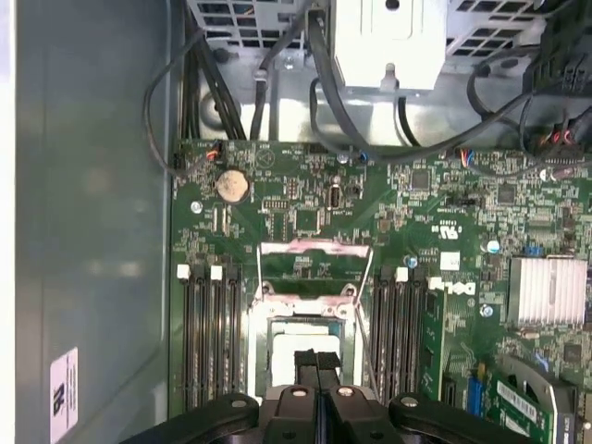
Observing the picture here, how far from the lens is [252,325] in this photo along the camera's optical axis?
0.24 metres

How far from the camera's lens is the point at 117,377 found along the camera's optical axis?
177 millimetres

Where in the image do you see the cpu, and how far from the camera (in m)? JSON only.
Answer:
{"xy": [279, 351], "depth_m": 0.238}

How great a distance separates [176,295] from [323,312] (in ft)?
0.32

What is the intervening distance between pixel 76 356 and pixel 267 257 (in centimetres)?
12.4

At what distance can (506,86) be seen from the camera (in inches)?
10.09

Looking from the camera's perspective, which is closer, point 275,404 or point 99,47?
point 275,404

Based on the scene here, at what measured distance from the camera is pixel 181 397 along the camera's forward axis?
24.5 centimetres

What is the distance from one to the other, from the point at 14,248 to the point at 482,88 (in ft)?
0.92

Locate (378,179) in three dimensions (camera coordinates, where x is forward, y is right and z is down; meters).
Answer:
(0.243, 0.055, -0.031)

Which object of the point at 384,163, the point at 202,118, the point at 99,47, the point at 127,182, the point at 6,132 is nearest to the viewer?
the point at 6,132

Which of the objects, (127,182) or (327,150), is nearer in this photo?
(127,182)

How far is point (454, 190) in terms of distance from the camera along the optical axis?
0.24 metres

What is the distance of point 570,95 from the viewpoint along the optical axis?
19.1 cm

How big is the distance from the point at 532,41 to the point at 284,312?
22.7 cm

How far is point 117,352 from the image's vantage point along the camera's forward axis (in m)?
0.18

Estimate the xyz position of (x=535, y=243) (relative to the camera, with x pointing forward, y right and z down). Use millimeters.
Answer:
(246, 162, 12)

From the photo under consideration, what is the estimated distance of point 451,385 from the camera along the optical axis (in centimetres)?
24.0
